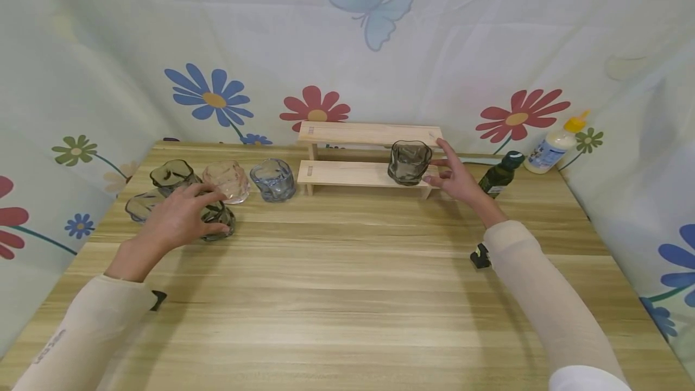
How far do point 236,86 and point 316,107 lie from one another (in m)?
0.155

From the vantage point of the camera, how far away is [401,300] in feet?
1.481

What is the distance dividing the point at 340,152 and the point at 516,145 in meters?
0.422

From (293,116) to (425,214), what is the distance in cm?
36.7

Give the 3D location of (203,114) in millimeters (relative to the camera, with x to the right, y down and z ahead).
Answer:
(-335, -201, 591)

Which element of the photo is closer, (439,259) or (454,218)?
(439,259)

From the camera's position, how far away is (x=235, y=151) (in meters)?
0.672

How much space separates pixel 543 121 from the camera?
0.578 meters

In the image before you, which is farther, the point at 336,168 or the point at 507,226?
the point at 336,168

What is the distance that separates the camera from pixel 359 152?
66.7cm

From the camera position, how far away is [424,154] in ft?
1.726

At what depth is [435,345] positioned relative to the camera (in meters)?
0.412

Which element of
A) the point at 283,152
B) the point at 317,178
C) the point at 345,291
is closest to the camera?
the point at 345,291

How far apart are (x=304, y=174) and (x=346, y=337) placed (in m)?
0.335

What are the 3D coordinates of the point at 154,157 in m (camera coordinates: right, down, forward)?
(-0.474, -0.103, 0.632)

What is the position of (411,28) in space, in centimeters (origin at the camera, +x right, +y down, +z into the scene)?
(9.2, -29.8, 42.4)

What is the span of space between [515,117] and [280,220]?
0.551 metres

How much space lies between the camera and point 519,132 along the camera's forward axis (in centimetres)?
61.0

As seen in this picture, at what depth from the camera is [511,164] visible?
1.593ft

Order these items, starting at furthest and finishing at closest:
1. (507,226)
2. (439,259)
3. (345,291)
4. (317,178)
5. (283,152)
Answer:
(283,152), (317,178), (439,259), (345,291), (507,226)

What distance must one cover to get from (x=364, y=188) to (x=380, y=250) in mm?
159

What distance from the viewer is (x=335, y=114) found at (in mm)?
575
